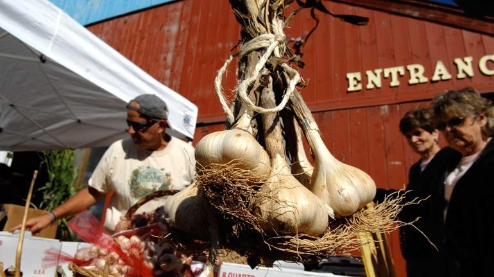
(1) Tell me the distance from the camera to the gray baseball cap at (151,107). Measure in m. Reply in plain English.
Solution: Approximately 1.42 meters.
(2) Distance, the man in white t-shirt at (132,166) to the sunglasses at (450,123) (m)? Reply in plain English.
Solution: About 1.22 meters.
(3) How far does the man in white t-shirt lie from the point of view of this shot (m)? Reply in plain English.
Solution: Around 1.40 meters.
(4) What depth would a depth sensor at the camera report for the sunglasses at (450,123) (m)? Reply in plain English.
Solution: About 1.31 meters from the camera.
